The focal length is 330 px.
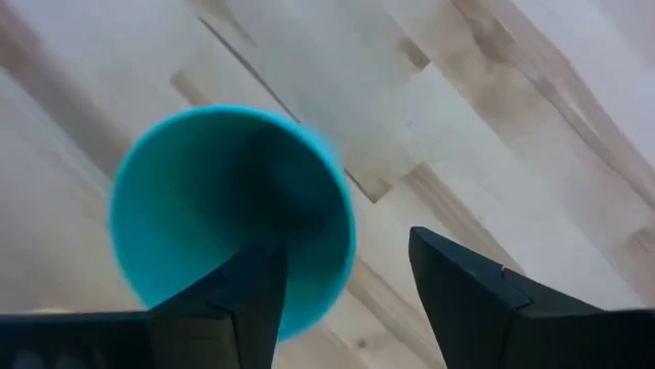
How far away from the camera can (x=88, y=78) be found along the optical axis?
0.757ft

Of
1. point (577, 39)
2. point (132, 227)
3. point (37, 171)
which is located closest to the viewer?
point (132, 227)

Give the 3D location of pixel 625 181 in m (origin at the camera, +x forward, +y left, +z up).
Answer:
(0.227, -0.207, 0.003)

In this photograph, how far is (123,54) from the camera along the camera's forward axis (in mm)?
227

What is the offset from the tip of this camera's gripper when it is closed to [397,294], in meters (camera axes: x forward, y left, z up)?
(0.142, -0.043, -0.064)

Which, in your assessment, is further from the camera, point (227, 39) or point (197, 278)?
point (227, 39)

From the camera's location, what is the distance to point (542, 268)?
0.796 ft

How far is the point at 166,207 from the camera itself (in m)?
0.124

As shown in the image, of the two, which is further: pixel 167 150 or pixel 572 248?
pixel 572 248

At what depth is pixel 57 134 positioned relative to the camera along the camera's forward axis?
0.780ft

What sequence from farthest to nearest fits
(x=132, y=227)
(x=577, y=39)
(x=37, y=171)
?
(x=37, y=171) → (x=577, y=39) → (x=132, y=227)

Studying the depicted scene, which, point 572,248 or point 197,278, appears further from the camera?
point 572,248

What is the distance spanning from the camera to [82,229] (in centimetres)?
24.8

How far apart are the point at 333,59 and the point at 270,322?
18.2 centimetres

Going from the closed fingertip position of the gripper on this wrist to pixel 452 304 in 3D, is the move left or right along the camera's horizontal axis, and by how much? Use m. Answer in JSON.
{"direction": "right", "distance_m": 0.020}

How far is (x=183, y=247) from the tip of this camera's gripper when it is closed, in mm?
70

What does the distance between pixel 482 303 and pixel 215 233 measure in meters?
0.119

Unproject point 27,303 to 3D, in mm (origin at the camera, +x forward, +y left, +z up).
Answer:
(259, 236, -93)

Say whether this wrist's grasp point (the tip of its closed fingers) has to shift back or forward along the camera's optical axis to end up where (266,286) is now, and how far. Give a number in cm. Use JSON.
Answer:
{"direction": "back", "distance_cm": 3.5}

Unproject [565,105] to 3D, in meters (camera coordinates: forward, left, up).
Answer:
(0.218, -0.158, 0.054)

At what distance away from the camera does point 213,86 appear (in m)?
0.227

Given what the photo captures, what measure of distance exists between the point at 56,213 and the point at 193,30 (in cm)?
17.1

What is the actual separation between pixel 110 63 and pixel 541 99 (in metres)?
0.295

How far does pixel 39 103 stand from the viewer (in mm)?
235

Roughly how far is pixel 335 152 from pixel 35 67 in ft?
0.720

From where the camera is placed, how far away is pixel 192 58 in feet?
0.736

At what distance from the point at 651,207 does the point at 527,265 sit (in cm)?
9.1
